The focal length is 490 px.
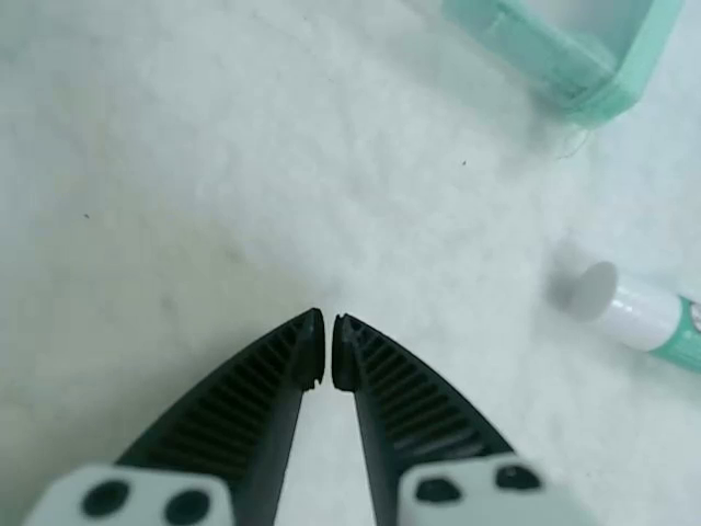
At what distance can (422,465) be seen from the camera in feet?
0.285

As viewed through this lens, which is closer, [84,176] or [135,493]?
[135,493]

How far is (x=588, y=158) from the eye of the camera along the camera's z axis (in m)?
0.193

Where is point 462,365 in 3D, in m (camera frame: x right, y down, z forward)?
(0.037, 0.037, 0.177)

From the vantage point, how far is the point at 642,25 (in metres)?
0.183

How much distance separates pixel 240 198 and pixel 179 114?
34 mm

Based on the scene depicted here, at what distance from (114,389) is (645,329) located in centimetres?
17.9

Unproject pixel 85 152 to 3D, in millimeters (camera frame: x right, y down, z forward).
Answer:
(-86, -35, 156)

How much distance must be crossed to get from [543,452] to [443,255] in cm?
8.1

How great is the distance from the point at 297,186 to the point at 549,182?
96mm

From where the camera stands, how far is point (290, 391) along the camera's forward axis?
4.48 inches

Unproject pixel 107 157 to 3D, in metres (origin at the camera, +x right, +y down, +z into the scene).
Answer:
(-0.080, -0.034, 0.157)

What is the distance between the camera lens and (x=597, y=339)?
0.623 feet

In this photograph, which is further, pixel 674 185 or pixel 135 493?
pixel 674 185

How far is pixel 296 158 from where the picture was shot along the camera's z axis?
0.170 meters

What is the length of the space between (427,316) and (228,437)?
0.312 ft

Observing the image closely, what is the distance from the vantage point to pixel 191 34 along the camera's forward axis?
0.165m

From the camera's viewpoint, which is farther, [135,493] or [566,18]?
[566,18]

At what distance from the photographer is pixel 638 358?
0.193m

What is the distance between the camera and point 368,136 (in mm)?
175

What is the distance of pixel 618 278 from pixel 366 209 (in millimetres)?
92
